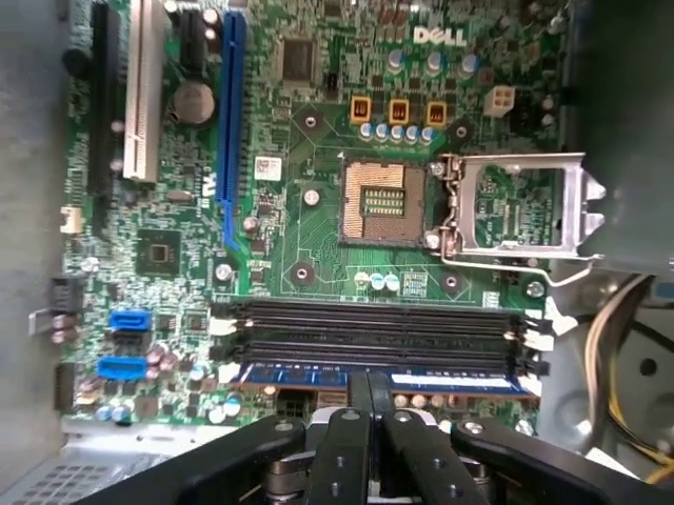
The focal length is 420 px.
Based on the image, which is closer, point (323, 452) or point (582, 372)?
point (323, 452)

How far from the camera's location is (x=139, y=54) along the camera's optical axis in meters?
0.190

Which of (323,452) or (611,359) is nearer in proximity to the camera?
(323,452)

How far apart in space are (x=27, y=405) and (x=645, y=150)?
289mm

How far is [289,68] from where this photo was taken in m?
0.204

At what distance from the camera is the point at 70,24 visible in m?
0.200

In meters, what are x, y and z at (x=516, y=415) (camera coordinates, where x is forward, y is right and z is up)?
(0.215, 0.093, -0.082)

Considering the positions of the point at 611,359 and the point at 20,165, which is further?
the point at 611,359

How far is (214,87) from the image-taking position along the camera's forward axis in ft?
0.660

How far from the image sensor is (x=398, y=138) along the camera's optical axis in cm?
19.9

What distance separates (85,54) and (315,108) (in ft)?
0.375

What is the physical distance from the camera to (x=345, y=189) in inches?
8.12

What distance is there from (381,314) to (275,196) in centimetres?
7.9

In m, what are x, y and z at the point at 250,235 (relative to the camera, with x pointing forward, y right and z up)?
(0.208, -0.044, 0.011)

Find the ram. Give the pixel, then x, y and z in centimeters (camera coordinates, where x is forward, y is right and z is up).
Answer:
(432, 381), at (19.3, 4.4, -5.8)

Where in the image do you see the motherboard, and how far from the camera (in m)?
(317, 254), 0.209 m

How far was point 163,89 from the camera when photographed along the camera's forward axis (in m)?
0.201

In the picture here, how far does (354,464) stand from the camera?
88 mm

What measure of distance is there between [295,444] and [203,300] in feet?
0.401
